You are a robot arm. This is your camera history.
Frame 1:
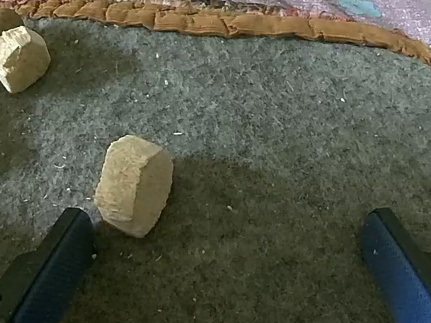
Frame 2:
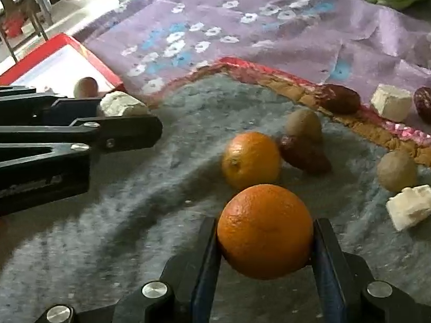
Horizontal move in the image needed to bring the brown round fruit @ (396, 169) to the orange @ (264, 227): left.
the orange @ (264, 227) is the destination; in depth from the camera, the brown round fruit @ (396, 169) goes closer
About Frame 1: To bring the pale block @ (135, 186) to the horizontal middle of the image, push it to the right.
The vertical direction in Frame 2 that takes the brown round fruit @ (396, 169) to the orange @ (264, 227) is down.
